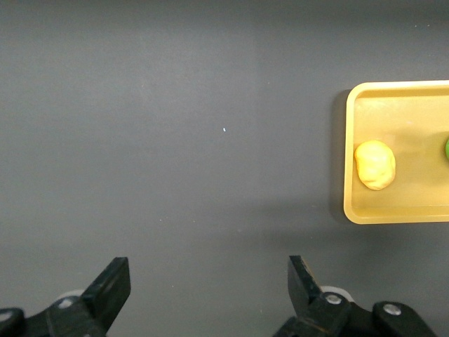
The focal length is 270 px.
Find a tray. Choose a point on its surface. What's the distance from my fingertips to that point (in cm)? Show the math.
Where the fingertips would meet: pixel (209, 274), depth ≈ 16.4 cm
Tray: pixel (404, 115), depth ≈ 51.4 cm
Forward = object depth - fingertip depth = 51.4 - 16.4 = 35.0 cm
Right of the fingertips ≈ 35.0 cm
Down from the fingertips ≈ -16.9 cm
Distance = √(forward² + right² + down²) = √(35.0² + 35.0² + (-16.9)²) = 52.3 cm
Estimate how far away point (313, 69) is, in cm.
50.8
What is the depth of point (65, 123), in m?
0.522
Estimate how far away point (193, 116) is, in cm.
52.0
